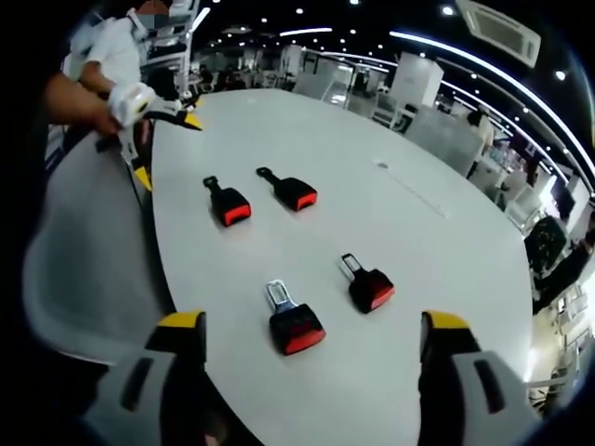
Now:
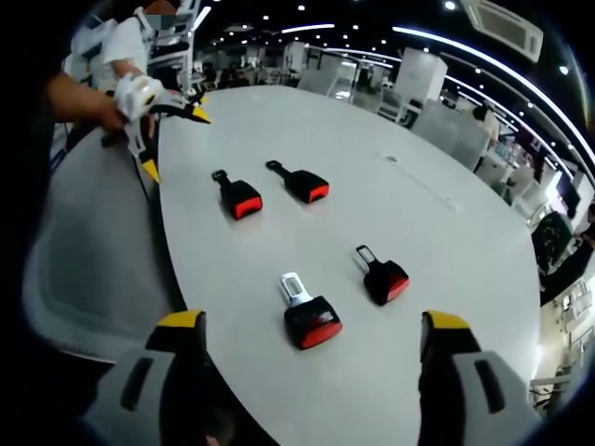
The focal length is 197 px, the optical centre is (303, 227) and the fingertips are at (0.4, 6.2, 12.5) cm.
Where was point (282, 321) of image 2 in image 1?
[267, 327]
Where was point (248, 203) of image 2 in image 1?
[237, 210]
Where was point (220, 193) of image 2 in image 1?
[211, 200]
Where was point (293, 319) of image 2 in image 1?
[278, 325]
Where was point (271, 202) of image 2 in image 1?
[261, 209]
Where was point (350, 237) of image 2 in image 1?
[336, 245]
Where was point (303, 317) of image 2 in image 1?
[288, 323]
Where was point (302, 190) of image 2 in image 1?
[290, 198]
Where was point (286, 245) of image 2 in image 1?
[274, 253]
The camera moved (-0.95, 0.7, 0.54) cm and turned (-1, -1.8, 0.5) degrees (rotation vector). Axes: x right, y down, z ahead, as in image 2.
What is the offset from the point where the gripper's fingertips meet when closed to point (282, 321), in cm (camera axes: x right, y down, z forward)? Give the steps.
Match in image 1: (267, 327)
Lens distortion: small
Corrected for the turn = (267, 327) rotated by (1, 1.8, -0.5) degrees = (274, 322)
Shift in x = 274 - 282 = -8 px, too small to triangulate
Estimated depth ~ 19.5 cm
Right of the camera ~ -2.3 cm
Down from the camera ~ 10.2 cm
Offset = (right, down, depth) - fingertips = (-2.3, 10.2, 19.5) - (0.4, 6.2, 12.5) = (-2.7, 4.0, 7.0) cm
Between the fingers? no
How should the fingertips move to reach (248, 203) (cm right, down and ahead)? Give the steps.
Match in image 1: (237, 210)
Lens distortion: small
Corrected for the turn = (237, 210) rotated by (1, 1.8, -0.5) degrees = (244, 207)
Shift in x = 244 - 248 = -4 px, too small to triangulate
Estimated depth ~ 27.7 cm
Right of the camera ~ -8.0 cm
Down from the camera ~ -3.6 cm
Offset = (right, down, depth) - fingertips = (-8.0, -3.6, 27.7) - (0.4, 6.2, 12.5) = (-8.4, -9.8, 15.2) cm
Between the fingers? no
